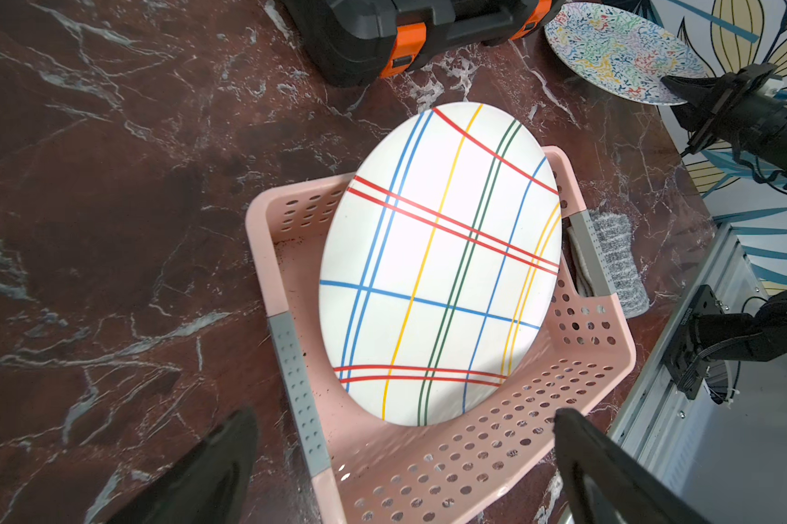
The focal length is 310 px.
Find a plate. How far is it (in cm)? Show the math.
Pixel: (443, 256)
Edges: (400, 424), (480, 104)
Size in pixels = √((480 − 400)² + (424 − 104)²) = 330 px
True size ≈ 24.6 cm
Depth = focal length × true size / size in pixels = 310 × 24.6 / 330 = 23.1 cm
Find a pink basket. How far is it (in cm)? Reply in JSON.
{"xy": [390, 473], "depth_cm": 23.8}
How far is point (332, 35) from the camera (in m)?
0.251
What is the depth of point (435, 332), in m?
0.265
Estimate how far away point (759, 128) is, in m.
0.379
